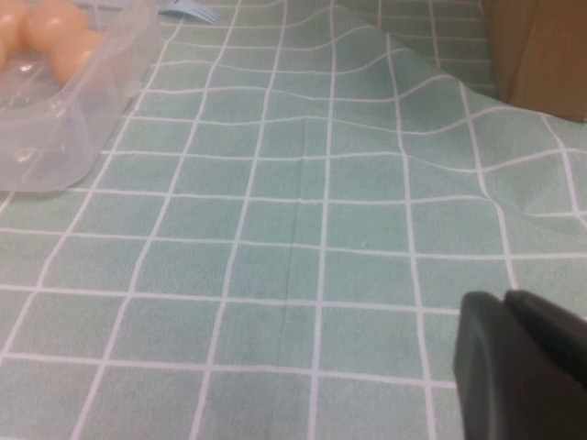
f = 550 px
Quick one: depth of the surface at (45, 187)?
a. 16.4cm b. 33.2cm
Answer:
b. 33.2cm
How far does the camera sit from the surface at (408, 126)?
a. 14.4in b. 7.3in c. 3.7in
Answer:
a. 14.4in
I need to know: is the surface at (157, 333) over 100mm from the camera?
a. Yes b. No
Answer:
a. Yes
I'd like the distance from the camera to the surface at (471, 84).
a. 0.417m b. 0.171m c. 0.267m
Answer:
a. 0.417m
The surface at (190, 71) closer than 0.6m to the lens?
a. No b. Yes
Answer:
b. Yes
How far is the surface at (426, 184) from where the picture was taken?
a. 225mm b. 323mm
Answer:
b. 323mm
